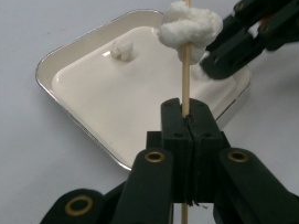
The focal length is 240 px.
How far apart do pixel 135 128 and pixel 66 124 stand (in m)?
0.056

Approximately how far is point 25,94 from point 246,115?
0.639 ft

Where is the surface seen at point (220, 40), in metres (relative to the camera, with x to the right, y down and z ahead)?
(0.055, -0.056, 0.184)

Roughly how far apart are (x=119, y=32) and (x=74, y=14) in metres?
0.070

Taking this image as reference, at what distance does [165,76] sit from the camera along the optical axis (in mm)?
228

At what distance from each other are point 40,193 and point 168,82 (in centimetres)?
13.7

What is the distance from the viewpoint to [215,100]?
0.699 ft

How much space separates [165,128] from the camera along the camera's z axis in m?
0.085

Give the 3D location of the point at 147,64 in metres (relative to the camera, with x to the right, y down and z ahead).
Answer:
(-0.002, -0.047, 0.237)

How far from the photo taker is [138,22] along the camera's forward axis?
26.7 centimetres

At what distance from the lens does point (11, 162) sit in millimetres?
176

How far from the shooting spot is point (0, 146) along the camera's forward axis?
7.23 inches

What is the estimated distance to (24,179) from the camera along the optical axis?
17.0 cm

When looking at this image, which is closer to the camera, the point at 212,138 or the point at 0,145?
the point at 212,138

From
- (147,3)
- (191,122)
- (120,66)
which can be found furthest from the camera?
(147,3)

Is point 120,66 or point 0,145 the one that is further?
point 120,66

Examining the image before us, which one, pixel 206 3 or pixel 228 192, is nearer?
pixel 228 192

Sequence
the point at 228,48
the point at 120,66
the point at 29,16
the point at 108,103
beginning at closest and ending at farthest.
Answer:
1. the point at 228,48
2. the point at 108,103
3. the point at 120,66
4. the point at 29,16

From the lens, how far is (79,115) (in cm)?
20.0

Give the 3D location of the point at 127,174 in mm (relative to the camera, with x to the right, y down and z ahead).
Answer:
(-16, 45, 173)

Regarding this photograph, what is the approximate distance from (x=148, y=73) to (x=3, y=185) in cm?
14.6

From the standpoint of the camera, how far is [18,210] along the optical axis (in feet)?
0.518

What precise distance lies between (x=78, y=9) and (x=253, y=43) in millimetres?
220
